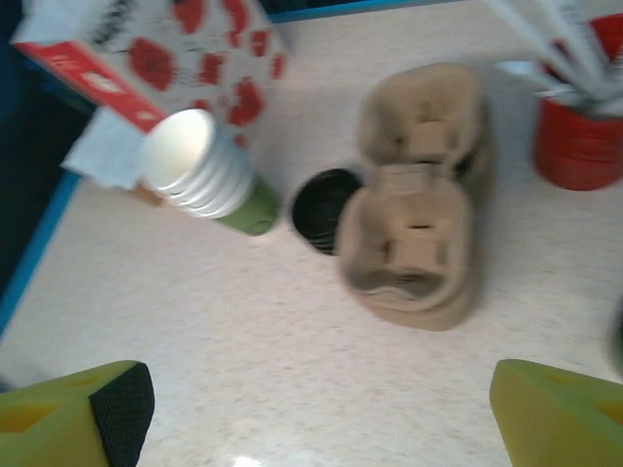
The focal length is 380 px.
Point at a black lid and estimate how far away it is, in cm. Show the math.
Location: (321, 199)
Endpoints: (307, 239), (338, 168)
Apparent size = sqrt((338 - 307)**2 + (239 - 168)**2) = 77 px
Physical size ~ 8.8 cm
Distance = focal length * physical size / apparent size = 380 * 8.8 / 77 = 43.4 cm
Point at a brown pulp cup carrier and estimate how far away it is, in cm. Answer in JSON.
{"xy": [405, 231], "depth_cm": 33.9}
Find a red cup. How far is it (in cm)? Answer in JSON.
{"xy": [578, 150], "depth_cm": 30.2}
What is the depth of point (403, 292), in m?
0.28
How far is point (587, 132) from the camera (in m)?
0.28
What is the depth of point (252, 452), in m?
0.41
